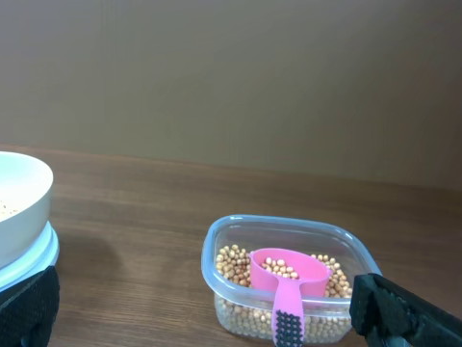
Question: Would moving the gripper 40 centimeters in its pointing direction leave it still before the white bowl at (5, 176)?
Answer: No.

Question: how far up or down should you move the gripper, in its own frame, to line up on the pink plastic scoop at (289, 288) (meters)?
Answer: 0.117 meters down.

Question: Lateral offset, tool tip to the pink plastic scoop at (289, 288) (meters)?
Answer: 0.062 meters right.

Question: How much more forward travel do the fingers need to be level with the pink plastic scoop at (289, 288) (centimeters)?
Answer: About 11.7 centimeters.

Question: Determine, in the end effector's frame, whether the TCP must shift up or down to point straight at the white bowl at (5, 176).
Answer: Down.

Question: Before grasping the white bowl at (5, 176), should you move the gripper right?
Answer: No.

